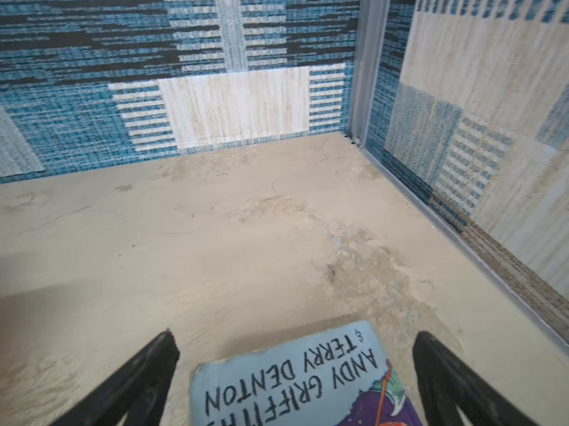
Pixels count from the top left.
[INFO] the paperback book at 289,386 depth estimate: 15.3cm.
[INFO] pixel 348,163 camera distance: 39.2cm.
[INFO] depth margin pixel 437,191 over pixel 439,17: 6.0cm.
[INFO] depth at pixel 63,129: 40.2cm.
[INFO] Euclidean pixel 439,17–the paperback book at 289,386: 41.1cm.
